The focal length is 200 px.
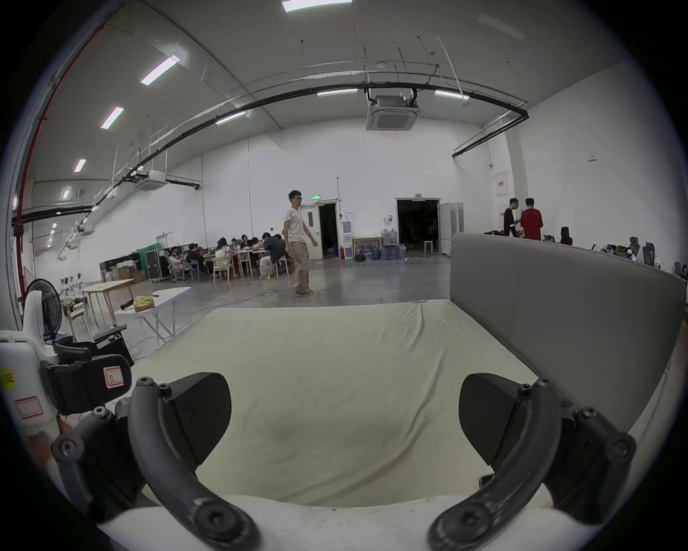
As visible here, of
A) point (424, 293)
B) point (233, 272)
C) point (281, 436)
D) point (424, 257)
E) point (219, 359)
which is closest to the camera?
point (281, 436)

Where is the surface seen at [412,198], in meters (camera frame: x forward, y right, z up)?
(6.658, 2.438, 2.726)

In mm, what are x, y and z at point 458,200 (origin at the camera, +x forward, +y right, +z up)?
(6499, 4264, 2791)

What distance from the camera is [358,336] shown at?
3.486ft

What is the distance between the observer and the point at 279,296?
3.527 meters

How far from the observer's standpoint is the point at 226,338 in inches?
42.43

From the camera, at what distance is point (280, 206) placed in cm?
698.8

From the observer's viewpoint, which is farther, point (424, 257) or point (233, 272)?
point (424, 257)

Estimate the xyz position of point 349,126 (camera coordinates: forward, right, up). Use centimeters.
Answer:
(615.2, 20.4, 543.7)

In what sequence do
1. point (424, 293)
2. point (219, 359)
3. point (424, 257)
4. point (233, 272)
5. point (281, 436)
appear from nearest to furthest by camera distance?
point (281, 436)
point (219, 359)
point (424, 293)
point (233, 272)
point (424, 257)

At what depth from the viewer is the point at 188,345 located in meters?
0.965

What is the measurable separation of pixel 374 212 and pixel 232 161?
6.067m

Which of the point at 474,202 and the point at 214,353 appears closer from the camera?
the point at 214,353

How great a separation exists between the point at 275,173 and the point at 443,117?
6.787 m

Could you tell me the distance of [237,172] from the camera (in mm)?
6728

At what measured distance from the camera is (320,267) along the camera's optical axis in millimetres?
6197

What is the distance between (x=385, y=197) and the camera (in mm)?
6724

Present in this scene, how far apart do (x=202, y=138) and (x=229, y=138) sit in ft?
3.711

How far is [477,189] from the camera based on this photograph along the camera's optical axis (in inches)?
248.04

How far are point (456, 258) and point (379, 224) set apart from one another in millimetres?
5919

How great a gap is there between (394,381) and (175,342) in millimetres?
1315

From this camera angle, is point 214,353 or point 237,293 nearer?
point 214,353

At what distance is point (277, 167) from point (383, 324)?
7.484m
